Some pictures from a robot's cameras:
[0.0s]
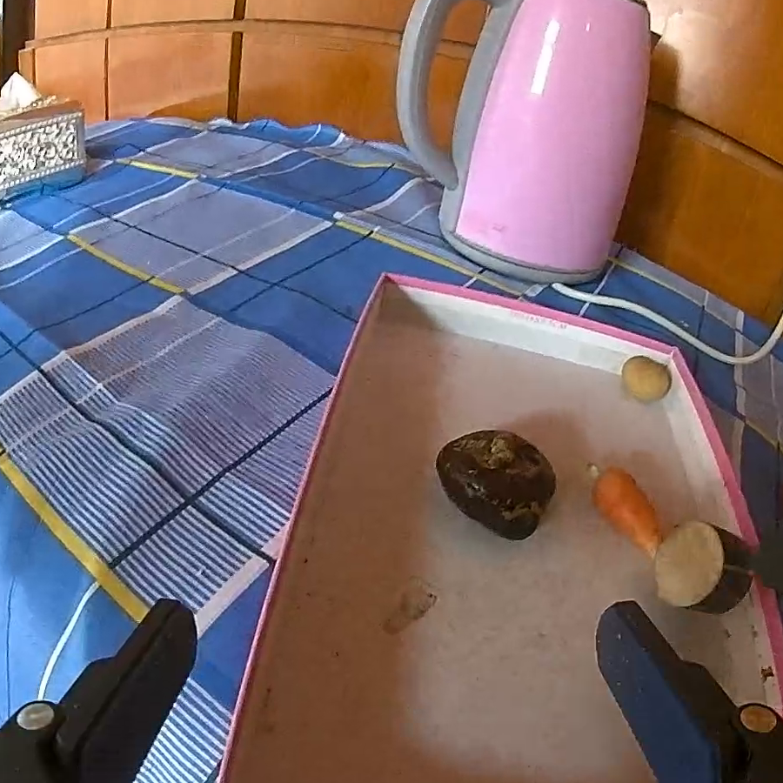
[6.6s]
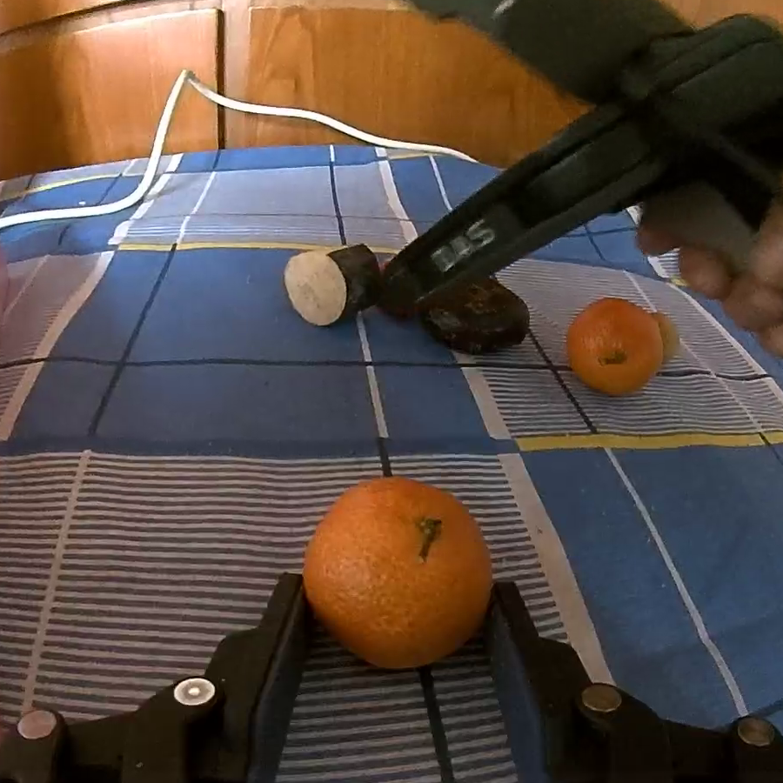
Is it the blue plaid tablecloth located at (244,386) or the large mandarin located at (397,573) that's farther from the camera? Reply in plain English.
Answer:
My answer is the blue plaid tablecloth.
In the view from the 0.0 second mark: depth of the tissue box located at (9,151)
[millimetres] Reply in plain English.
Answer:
The camera is 369 mm from the tissue box located at (9,151).
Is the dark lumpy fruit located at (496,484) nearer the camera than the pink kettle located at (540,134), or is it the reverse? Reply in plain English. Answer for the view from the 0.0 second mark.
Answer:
It looks like the dark lumpy fruit is nearer.
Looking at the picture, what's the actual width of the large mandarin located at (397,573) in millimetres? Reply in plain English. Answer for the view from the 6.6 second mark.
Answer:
Somewhere near 40 mm.
